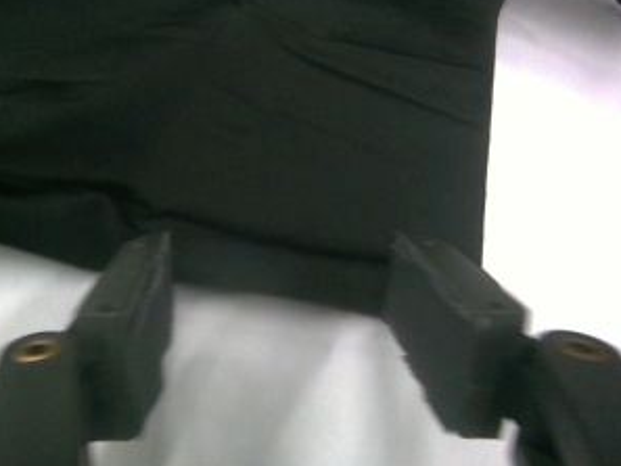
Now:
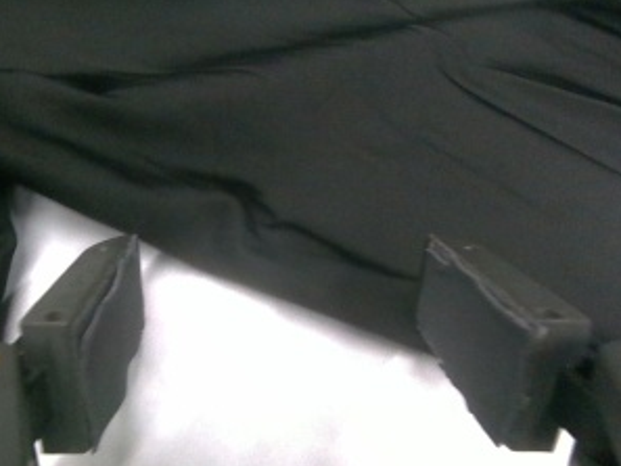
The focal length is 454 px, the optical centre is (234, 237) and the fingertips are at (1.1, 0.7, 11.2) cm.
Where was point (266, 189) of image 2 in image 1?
[138, 184]
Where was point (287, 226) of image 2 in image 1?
[164, 215]
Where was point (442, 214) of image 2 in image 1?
[307, 177]
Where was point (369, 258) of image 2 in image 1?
[255, 232]
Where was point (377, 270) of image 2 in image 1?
[264, 242]
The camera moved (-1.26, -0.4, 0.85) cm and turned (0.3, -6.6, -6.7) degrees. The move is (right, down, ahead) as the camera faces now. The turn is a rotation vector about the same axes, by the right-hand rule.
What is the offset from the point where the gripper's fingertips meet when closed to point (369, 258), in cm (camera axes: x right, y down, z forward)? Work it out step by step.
Same point in image 1: (255, 232)
Lens distortion: small
Without the rotation = (255, 232) rotated by (-0.3, 6.6, 6.7) degrees = (308, 240)
Disparity in x = 308 - 369 = -61 px
Pixels from centre = 308 - 234 = 74 px
Depth = (focal length * move right - pixels from centre * move ahead) / disparity = (454 * (-1.26) - 74 * 0.85) / (-61) = (-572.04 - 62.9) / (-61) = -634.94 / (-61) = 10.4 cm
Right of the camera = (x - centre x) * depth / focal length = (369 - 234) * 10.4 / 454 = 3.1 cm
Down from the camera = (y - centre y) * depth / focal length = (258 - 237) * 10.4 / 454 = 0.5 cm
From the fingertips = (right, down, depth) - fingertips = (3.1, 0.5, 10.4) - (1.1, 0.7, 11.2) = (2.0, -0.2, -0.8) cm
Between the fingers? maybe
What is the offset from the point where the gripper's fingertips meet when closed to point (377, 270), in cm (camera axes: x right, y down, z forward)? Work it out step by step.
Same point in image 1: (264, 242)
Lens distortion: small
Without the rotation = (264, 242) rotated by (-0.3, 6.6, 6.7) degrees = (316, 251)
Disparity in x = 316 - 377 = -61 px
Pixels from centre = 316 - 234 = 82 px
Depth = (focal length * move right - pixels from centre * move ahead) / disparity = (454 * (-1.26) - 82 * 0.85) / (-61) = (-572.04 - 69.7) / (-61) = -641.74 / (-61) = 10.5 cm
Right of the camera = (x - centre x) * depth / focal length = (377 - 234) * 10.5 / 454 = 3.3 cm
Down from the camera = (y - centre y) * depth / focal length = (270 - 237) * 10.5 / 454 = 0.8 cm
From the fingertips = (right, down, depth) - fingertips = (3.3, 0.8, 10.5) - (1.1, 0.7, 11.2) = (2.2, 0.1, -0.7) cm
Between the fingers? maybe
